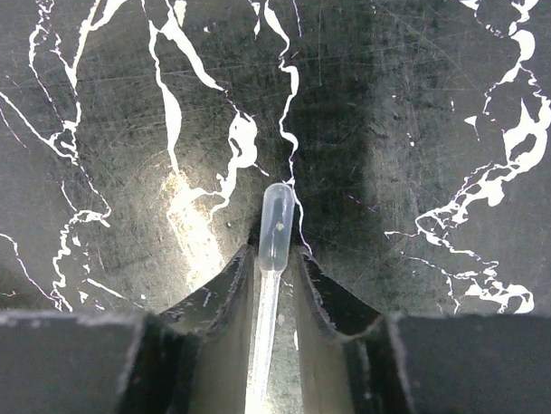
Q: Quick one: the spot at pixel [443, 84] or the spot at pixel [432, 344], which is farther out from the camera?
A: the spot at pixel [443, 84]
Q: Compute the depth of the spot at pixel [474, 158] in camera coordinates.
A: approximately 13.4 cm
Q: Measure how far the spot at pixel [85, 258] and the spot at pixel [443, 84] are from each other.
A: approximately 16.5 cm
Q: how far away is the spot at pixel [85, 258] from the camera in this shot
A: approximately 16.0 cm
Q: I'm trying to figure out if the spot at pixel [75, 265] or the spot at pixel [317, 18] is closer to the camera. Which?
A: the spot at pixel [317, 18]
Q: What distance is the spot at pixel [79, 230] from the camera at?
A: approximately 15.6 cm
